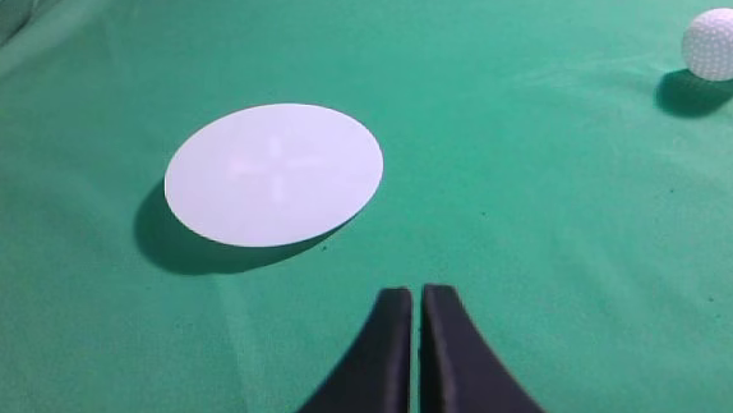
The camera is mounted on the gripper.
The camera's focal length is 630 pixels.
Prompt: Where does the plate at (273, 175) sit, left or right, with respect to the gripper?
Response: Left.

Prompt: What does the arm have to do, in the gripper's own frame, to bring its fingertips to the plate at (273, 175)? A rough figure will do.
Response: Go 0.08 m to the left, 0.06 m down and 0.22 m forward.

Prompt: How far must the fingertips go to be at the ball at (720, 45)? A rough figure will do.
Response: I estimate 0.30 m.

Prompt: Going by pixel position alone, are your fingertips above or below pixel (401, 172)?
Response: In the 2D image, the fingertips are below pixel (401, 172).

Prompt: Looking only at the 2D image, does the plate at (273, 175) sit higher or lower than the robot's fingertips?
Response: In the 2D image, the plate at (273, 175) appears higher than the robot's fingertips.

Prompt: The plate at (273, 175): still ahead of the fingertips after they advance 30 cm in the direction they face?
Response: No

